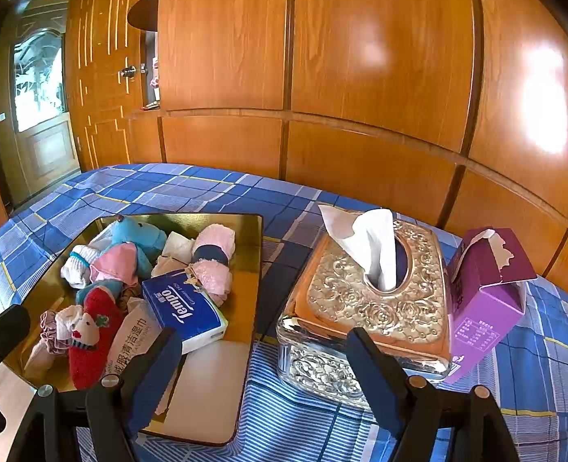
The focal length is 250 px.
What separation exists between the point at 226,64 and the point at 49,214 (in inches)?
22.48

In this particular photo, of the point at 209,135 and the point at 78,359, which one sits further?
the point at 209,135

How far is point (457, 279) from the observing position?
19.2 centimetres

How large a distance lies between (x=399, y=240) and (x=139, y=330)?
242 mm

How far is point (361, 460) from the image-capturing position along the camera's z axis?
125 mm

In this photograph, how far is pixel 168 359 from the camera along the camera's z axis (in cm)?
8.4

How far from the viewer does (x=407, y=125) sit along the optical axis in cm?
41.8

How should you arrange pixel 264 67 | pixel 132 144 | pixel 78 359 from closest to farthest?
1. pixel 78 359
2. pixel 264 67
3. pixel 132 144

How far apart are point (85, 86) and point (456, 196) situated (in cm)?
197.7

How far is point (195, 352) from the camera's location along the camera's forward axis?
0.594 feet

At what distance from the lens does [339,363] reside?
13.5 cm

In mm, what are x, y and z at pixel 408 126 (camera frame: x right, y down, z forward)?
(244, -209, 419)

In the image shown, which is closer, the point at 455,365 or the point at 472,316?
the point at 472,316

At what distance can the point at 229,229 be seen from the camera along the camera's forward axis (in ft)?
1.079

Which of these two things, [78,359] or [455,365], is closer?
[78,359]

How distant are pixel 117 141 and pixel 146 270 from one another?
55.09 inches

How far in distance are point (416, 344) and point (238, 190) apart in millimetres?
453

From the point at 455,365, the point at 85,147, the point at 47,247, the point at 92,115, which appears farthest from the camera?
the point at 85,147

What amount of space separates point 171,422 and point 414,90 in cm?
58.3

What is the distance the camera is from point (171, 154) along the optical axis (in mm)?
675

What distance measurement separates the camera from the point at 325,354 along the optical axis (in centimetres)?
13.5

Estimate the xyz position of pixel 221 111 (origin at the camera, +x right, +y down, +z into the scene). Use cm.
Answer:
(-14.6, -29.6, 55.3)

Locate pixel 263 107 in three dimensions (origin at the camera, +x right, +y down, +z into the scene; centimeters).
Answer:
(-4.2, -27.8, 51.4)
